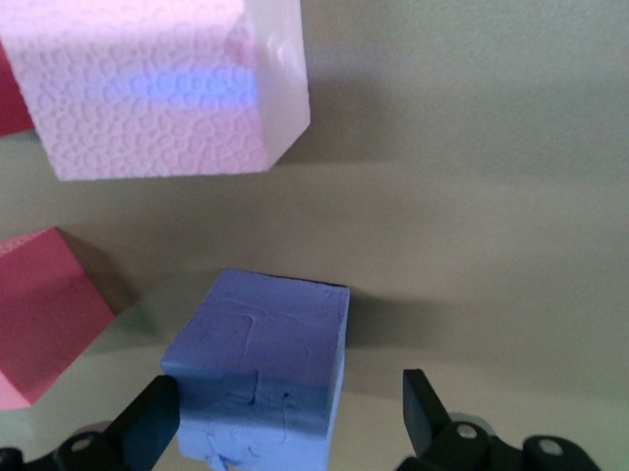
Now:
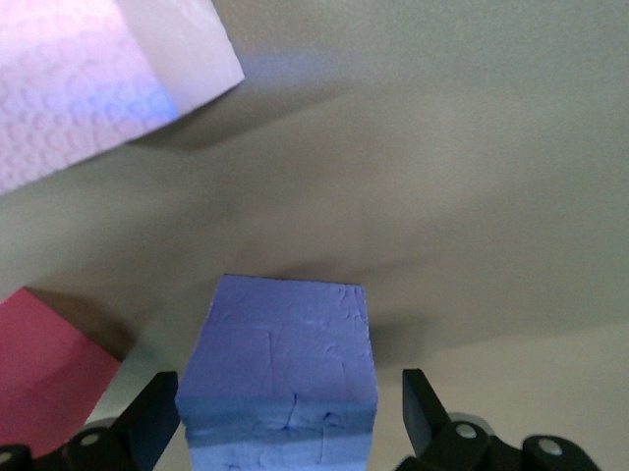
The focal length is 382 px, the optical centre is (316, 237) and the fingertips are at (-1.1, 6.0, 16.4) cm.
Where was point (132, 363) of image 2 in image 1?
[126, 319]
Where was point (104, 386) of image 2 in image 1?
[96, 333]
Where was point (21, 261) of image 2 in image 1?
[60, 207]
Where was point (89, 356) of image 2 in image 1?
[91, 303]
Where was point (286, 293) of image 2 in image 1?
[276, 289]
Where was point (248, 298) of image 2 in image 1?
[241, 290]
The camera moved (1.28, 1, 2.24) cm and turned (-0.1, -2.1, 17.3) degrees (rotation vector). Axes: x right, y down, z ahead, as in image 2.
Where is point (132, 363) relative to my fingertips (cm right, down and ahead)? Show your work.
In image 1: (126, 319)
Lens distortion: small
Corrected for the turn = (126, 319) rotated by (0.1, 2.1, -17.3) degrees = (175, 367)
Shift in x = 175 - 132 = 43 px
Pixels from centre = 175 - 316 = -141 px
Depth = (focal length * move right - pixels from centre * move ahead) / shift = (382 * 1.28 - (-141) * 2.24) / 43 = (488.96 - (-315.84)) / 43 = 804.8 / 43 = 18.7 cm
Right of the camera ~ -9.1 cm
Down from the camera ~ 6.3 cm
Offset = (right, down, depth) - fingertips = (-9.1, 6.3, 18.7) - (-1.1, 6.0, 16.4) = (-8.0, 0.3, 2.3) cm
Between the fingers? no
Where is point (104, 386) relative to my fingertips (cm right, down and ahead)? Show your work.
In image 1: (96, 333)
Lens distortion: small
Corrected for the turn = (96, 333) rotated by (0.1, 2.1, -17.3) degrees = (152, 388)
Shift in x = 152 - 104 = 48 px
Pixels from centre = 152 - 316 = -164 px
Depth = (focal length * move right - pixels from centre * move ahead) / shift = (382 * 1.28 - (-164) * 2.24) / 48 = (488.96 - (-367.36)) / 48 = 856.32 / 48 = 17.8 cm
Right of the camera ~ -10.0 cm
Down from the camera ~ 7.1 cm
Offset = (right, down, depth) - fingertips = (-10.0, 7.1, 17.8) - (-1.1, 6.0, 16.4) = (-8.9, 1.1, 1.4) cm
Between the fingers? no
